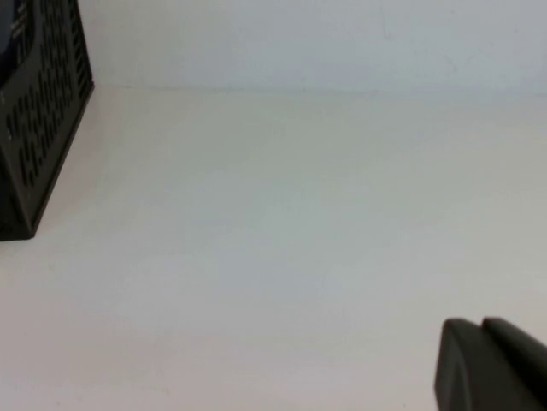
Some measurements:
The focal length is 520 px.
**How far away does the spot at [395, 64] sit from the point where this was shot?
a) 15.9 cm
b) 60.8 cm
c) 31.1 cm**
b

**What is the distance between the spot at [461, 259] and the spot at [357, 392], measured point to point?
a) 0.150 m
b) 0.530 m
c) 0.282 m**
a

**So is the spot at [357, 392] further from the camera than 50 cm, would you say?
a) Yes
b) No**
b

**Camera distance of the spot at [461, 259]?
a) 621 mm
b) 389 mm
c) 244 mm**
b

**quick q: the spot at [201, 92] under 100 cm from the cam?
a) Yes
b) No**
a

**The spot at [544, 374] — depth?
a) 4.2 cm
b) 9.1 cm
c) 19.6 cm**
b

